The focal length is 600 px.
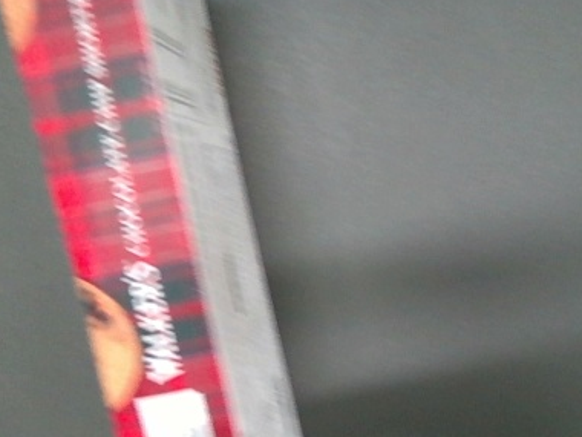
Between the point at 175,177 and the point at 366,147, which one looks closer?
the point at 175,177

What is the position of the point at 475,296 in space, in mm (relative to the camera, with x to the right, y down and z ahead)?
(82, 35, 257)

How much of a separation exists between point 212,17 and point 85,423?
0.646 feet

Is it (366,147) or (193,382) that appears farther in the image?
(366,147)

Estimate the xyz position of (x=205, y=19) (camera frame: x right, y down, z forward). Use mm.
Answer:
(-35, -83, 263)

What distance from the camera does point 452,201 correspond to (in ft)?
0.842

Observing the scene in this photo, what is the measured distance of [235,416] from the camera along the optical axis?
189mm

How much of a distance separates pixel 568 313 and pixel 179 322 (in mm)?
171

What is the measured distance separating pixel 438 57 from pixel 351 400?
0.157 m

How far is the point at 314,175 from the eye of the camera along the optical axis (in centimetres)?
26.5

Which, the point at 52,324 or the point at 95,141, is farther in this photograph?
the point at 52,324

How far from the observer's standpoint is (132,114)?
0.187 meters

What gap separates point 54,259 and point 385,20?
0.602 ft

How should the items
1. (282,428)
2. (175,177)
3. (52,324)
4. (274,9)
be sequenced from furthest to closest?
(52,324), (274,9), (282,428), (175,177)

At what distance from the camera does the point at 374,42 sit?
0.259m

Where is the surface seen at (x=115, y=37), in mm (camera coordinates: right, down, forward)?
(-51, -53, 186)

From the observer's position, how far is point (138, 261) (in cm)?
18.9

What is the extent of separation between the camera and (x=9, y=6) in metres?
0.190

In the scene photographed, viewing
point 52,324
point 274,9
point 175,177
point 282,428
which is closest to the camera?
point 175,177

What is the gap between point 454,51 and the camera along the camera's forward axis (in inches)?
10.00

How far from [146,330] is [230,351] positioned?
0.028 metres

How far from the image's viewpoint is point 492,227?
0.255 m

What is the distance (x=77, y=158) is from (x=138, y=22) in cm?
4.5
